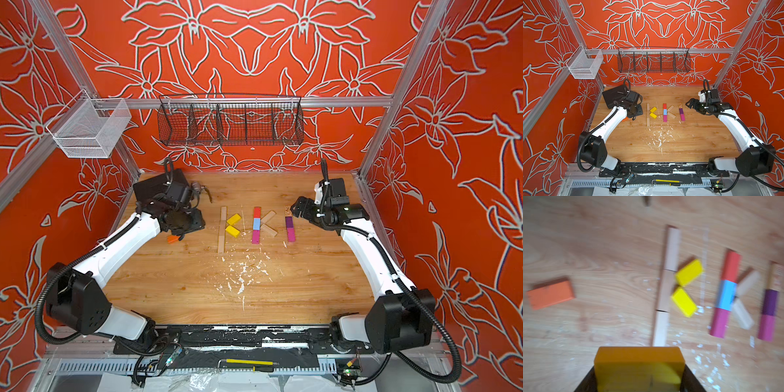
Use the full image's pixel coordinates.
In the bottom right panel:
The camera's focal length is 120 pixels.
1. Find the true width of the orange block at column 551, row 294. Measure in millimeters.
29 millimeters.
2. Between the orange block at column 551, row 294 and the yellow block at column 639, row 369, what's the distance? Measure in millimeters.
191 millimeters.
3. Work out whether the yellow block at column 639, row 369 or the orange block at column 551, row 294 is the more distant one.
The orange block.
